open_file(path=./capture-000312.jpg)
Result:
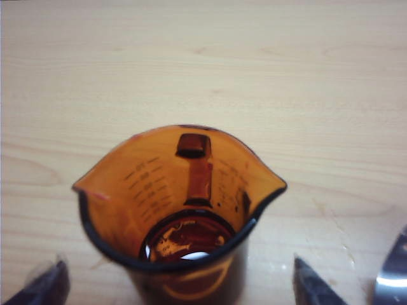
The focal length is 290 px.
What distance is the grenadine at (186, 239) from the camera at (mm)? ~143 millimetres.
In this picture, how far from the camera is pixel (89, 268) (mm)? ~143 millimetres.
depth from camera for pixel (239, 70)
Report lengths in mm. ~281 millimetres.
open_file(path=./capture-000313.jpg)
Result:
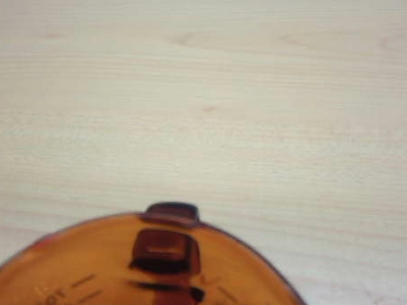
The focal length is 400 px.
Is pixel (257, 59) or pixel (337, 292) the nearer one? Pixel (337, 292).
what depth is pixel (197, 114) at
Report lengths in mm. ~215 millimetres.
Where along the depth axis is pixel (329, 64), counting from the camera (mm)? ~248 millimetres.
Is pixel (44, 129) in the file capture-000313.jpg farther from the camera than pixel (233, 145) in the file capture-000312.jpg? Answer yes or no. Yes.
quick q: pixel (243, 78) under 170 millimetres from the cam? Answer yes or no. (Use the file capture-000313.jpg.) No.
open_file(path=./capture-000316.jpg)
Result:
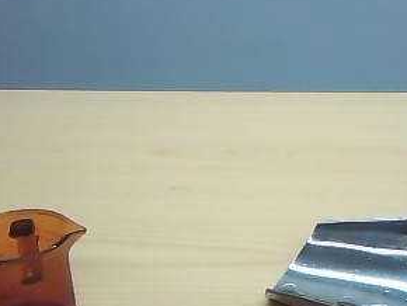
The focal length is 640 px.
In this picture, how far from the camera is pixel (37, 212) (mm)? ~384 millimetres.
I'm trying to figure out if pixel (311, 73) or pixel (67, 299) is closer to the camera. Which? Pixel (67, 299).
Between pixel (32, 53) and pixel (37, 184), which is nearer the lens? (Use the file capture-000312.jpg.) Pixel (37, 184).
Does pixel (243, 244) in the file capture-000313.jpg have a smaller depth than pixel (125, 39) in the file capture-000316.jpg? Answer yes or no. Yes.
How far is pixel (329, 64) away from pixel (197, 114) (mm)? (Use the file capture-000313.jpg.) ~91 millimetres.
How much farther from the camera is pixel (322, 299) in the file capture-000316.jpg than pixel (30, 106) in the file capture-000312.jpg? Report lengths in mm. 107 millimetres.
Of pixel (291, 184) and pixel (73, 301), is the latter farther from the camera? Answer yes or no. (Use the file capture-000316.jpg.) No.
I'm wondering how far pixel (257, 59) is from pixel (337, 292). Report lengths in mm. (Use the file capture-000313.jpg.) ~160 millimetres.
